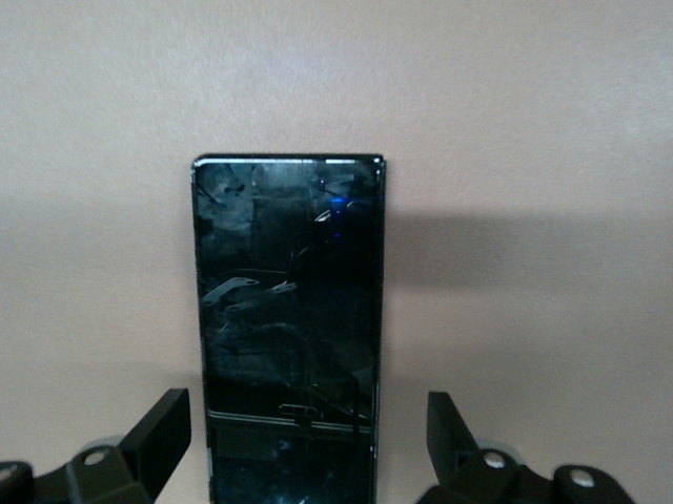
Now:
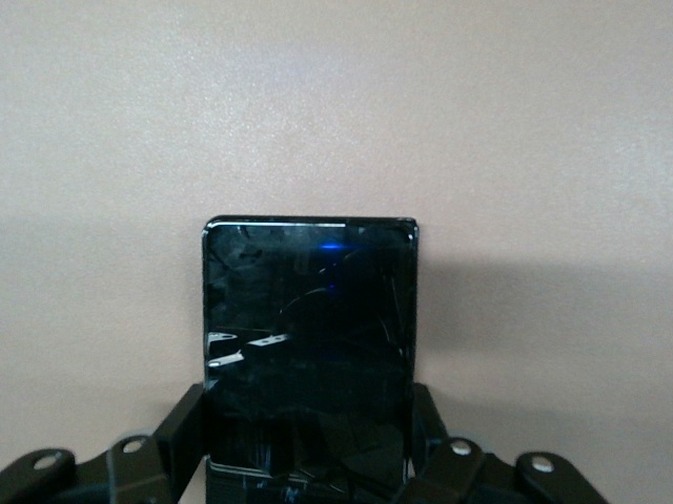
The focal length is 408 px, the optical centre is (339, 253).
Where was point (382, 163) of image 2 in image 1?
[339, 91]
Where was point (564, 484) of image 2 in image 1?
on the gripper
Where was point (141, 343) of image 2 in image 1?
[133, 273]
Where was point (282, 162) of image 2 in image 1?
[246, 95]
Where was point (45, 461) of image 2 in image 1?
on the gripper
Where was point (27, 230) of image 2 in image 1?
[14, 174]
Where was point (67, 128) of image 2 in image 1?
[37, 73]
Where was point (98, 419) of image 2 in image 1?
[102, 342]
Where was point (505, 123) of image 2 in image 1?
[452, 46]
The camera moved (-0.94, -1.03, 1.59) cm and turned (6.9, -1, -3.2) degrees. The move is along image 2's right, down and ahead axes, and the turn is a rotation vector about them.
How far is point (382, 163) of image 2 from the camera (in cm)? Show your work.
Match in image 1: (339, 91)
Lens distortion: small
With the camera's turn undone = (339, 91) rotated by (-6.9, 1, 3.2) degrees = (353, 146)
Disparity in x = 353 - 382 = -29 px
Pixels from centre = 353 - 339 = 14 px
Depth = (focal length * move right - pixels from centre * move ahead) / disparity = (408 * (-0.94) - 14 * 1.59) / (-29) = (-383.52 - 22.26) / (-29) = -405.78 / (-29) = 14.0 cm
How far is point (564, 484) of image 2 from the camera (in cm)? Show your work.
Match in image 1: it moves with the camera, so can't triangulate
Depth ≈ 9.5 cm
